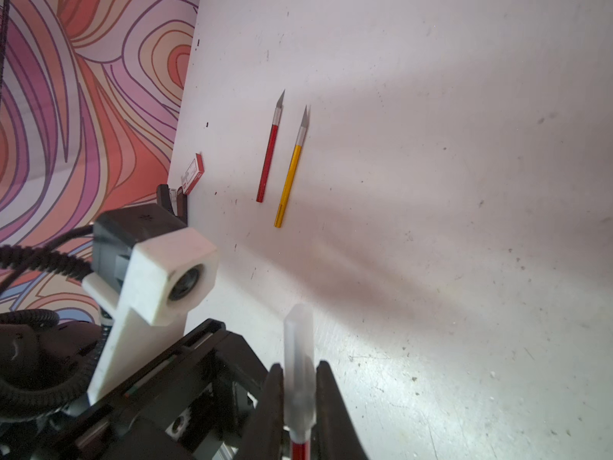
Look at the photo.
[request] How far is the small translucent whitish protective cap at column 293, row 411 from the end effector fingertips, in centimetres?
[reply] 2.6 cm
